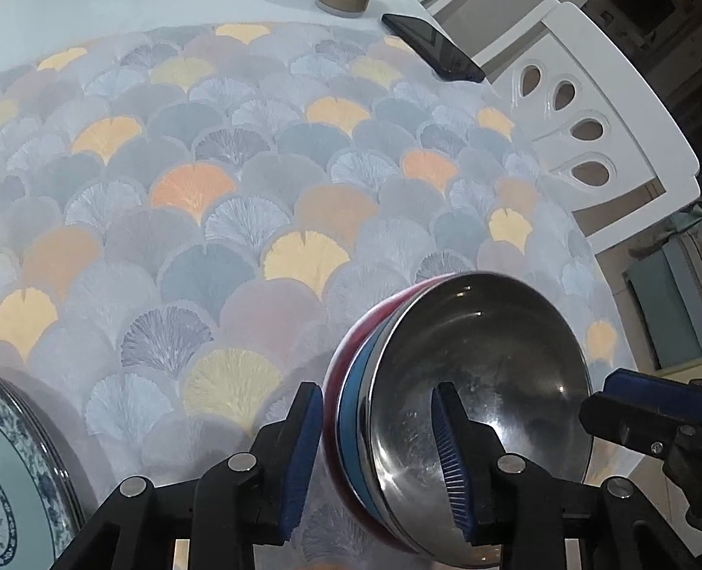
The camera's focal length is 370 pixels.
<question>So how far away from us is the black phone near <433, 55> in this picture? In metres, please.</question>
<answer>That's 0.376 metres.</answer>
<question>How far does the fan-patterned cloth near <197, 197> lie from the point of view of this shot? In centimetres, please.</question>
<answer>The camera is 22.7 centimetres from the fan-patterned cloth near <197, 197>.</answer>
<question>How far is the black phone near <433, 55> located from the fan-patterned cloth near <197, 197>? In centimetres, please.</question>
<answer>Around 32.8 centimetres.</answer>
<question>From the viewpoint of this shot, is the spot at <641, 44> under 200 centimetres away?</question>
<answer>No.</answer>
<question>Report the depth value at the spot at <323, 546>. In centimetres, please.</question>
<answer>About 17.1 centimetres from the camera.</answer>
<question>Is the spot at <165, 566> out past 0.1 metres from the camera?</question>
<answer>No.</answer>
